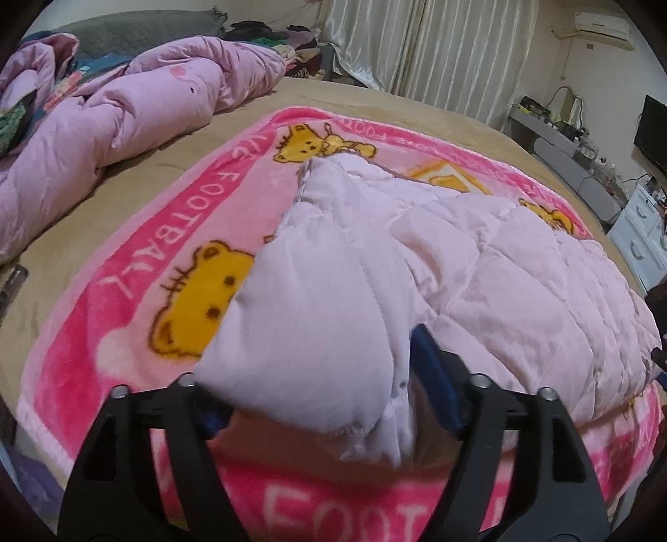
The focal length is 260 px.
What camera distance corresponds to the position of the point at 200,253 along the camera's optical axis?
0.863ft

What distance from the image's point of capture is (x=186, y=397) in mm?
64

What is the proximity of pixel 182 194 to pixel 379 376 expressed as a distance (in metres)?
0.401

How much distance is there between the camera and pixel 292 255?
9.1 centimetres

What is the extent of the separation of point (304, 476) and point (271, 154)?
19.79 inches

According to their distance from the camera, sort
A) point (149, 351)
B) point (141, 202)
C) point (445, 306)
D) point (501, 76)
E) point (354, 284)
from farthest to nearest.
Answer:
1. point (501, 76)
2. point (141, 202)
3. point (149, 351)
4. point (445, 306)
5. point (354, 284)

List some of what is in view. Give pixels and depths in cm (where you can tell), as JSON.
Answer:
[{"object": "rumpled lilac duvet", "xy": [125, 117]}, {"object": "pink cartoon-bear blanket", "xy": [138, 259], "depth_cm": 24.1}, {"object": "pale pink quilted jacket", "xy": [480, 267], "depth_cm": 14.2}, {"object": "TV", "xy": [653, 129]}]

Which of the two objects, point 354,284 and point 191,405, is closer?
point 191,405

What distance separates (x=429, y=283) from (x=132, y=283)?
0.282m

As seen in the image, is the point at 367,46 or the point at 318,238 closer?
the point at 318,238

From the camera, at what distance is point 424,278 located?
0.136 meters

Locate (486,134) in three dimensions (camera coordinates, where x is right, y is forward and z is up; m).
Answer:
(0.832, 1.078, 0.713)

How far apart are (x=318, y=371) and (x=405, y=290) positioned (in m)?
0.052

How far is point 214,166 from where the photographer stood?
16.16 inches

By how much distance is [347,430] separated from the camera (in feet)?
0.251

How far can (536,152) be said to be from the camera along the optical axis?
5.420ft

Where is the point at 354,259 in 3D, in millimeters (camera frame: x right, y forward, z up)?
(8, 96, 2)

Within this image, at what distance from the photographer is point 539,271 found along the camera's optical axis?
140mm
